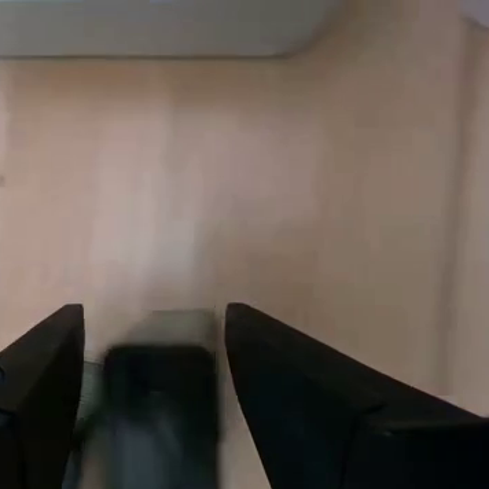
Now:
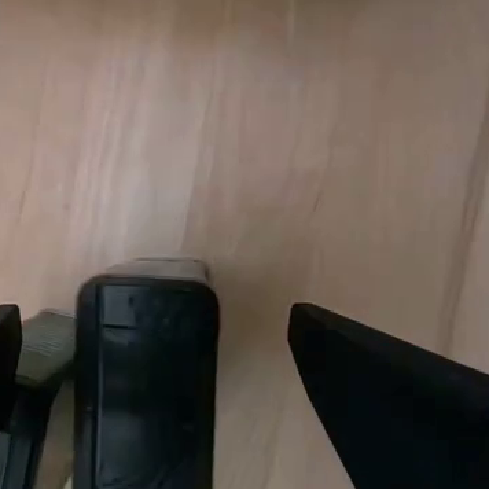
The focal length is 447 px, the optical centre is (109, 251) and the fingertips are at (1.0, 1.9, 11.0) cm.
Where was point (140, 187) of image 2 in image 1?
[150, 247]
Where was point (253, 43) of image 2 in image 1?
[243, 108]
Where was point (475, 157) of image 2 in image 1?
[451, 201]
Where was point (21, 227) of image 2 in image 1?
[45, 291]
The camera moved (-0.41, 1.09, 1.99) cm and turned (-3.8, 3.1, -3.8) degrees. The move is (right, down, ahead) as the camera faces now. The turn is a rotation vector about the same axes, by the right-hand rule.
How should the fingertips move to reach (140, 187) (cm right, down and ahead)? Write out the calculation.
Same point in image 1: (150, 247)
Lens distortion: small
Without the rotation = (150, 247) rotated by (3.8, -3.1, 3.8) degrees = (127, 219)
Disparity in y = 219 - 187 = 32 px
Pixels from centre = 219 - 251 = -32 px
Depth = (focal length * move down - pixels from centre * move ahead) / disparity = (447 * 1.09 - (-32) * 1.99) / 32 = (487.23 - (-63.68)) / 32 = 550.91 / 32 = 17.2 cm
Right of the camera = (x - centre x) * depth / focal length = (140 - 109) * 17.2 / 447 = 1.2 cm
Down from the camera = (y - centre y) * depth / focal length = (187 - 251) * 17.2 / 447 = -2.5 cm
From the fingertips = (right, down, depth) - fingertips = (1.2, -2.5, 17.2) - (1.0, 1.9, 11.0) = (0.2, -4.4, 6.2) cm
If I closed now, would that point be between the fingertips? no
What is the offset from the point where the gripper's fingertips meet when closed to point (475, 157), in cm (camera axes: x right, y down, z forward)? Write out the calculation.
Same point in image 1: (451, 201)
Lens distortion: small
Without the rotation = (451, 201) rotated by (3.8, -3.1, 3.8) degrees = (420, 195)
Disparity in x = 420 - 475 = -55 px
Pixels from centre = 420 - 109 = 311 px
Depth = (focal length * move right - pixels from centre * move ahead) / disparity = (447 * (-0.41) - 311 * 1.99) / (-55) = (-183.27 - 618.89) / (-55) = -802.16 / (-55) = 14.6 cm
Right of the camera ~ 12.2 cm
Down from the camera ~ -3.1 cm
From the fingertips = (right, down, depth) - fingertips = (12.2, -3.1, 14.6) - (1.0, 1.9, 11.0) = (11.2, -5.0, 3.6) cm
If I closed now, would that point be between the fingertips? no
